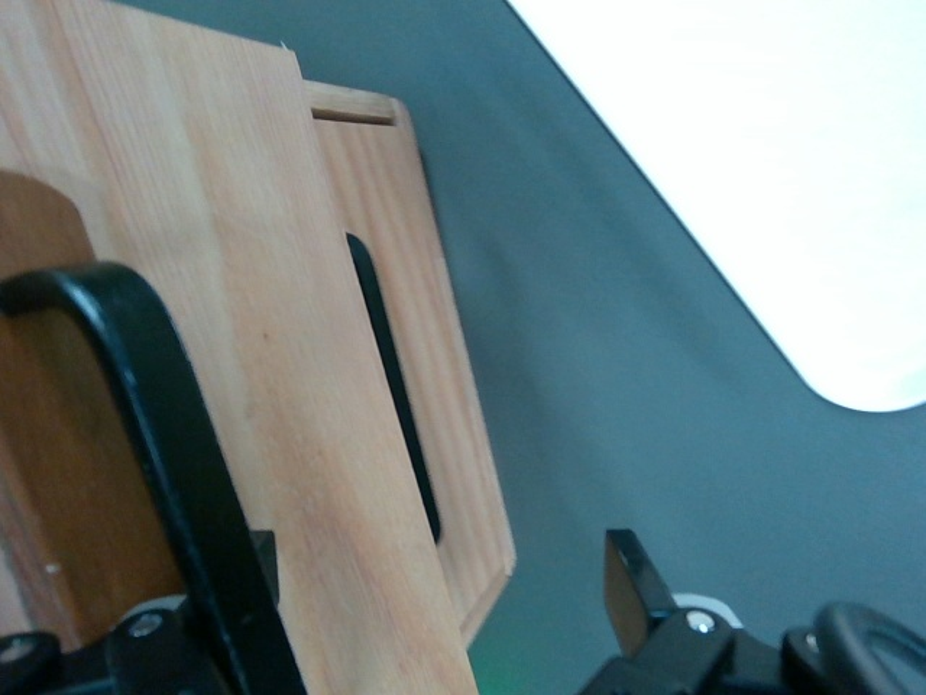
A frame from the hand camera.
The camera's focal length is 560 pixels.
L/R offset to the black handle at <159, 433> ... Left: 4.5 centimetres
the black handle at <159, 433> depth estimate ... 9.8 centimetres
